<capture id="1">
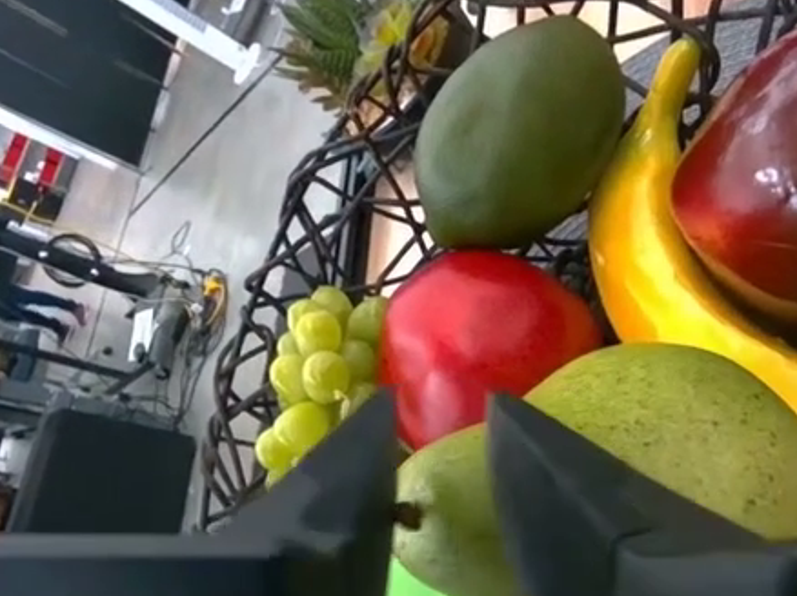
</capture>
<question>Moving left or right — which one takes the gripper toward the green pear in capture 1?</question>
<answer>Right</answer>
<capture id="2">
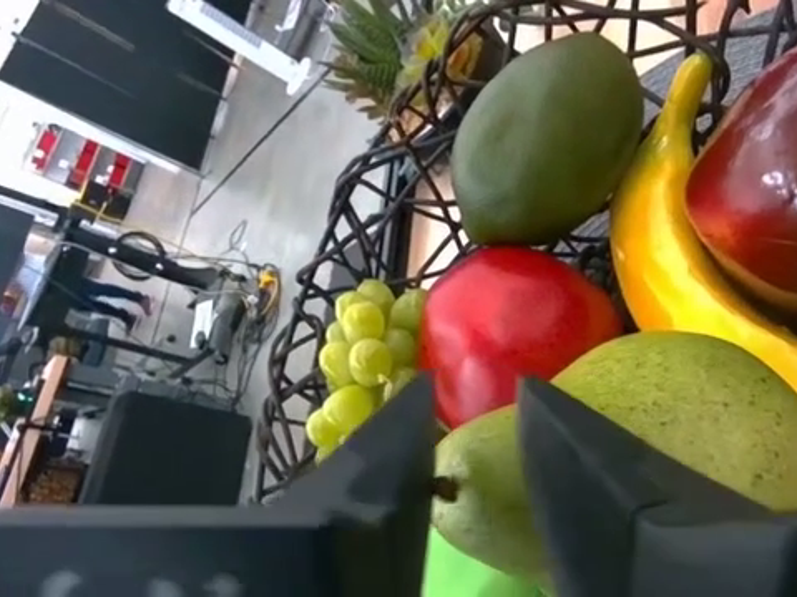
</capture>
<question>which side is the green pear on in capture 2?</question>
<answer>Right</answer>
